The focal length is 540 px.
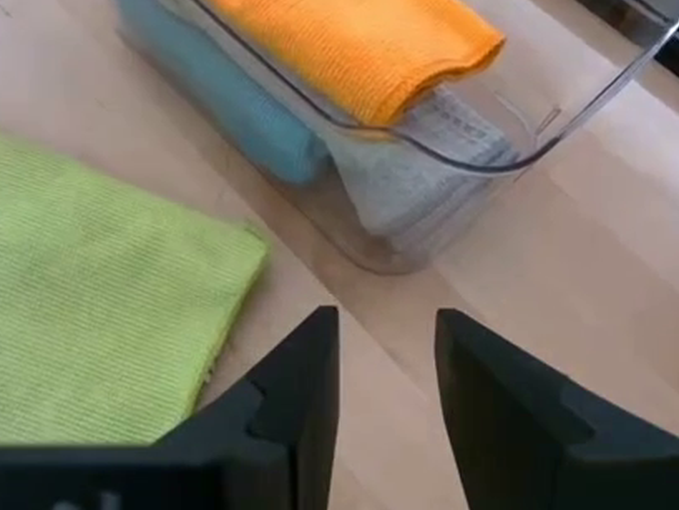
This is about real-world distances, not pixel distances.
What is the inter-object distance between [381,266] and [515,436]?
0.19 meters

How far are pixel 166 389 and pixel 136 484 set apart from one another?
0.654ft

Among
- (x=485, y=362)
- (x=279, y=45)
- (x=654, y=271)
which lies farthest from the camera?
(x=654, y=271)

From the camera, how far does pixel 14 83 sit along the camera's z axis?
0.890 feet

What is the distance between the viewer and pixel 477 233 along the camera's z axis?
280 mm

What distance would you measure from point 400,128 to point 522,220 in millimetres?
111

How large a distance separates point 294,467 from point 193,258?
0.20 m

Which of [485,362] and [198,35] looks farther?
[198,35]

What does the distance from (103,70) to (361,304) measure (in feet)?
0.60

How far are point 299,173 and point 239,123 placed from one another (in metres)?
0.04

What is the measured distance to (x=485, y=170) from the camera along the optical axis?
0.21 m

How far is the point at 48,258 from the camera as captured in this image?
0.24 m

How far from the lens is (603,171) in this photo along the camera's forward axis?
1.029 feet

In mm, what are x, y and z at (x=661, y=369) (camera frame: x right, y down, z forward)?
(158, 56, 262)

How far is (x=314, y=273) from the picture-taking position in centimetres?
25.6

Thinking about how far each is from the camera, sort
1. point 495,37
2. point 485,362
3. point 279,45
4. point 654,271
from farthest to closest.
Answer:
point 654,271 → point 495,37 → point 279,45 → point 485,362

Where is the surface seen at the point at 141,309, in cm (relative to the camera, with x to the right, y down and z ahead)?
(-8.5, 2.3, 23.4)

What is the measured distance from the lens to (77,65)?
0.930 ft

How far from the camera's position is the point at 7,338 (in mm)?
220

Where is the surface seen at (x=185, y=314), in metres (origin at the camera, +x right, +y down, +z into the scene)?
(-0.067, 0.026, 0.236)

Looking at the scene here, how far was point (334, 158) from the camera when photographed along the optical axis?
0.751 ft

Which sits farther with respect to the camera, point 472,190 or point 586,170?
point 586,170

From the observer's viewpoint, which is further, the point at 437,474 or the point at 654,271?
the point at 654,271
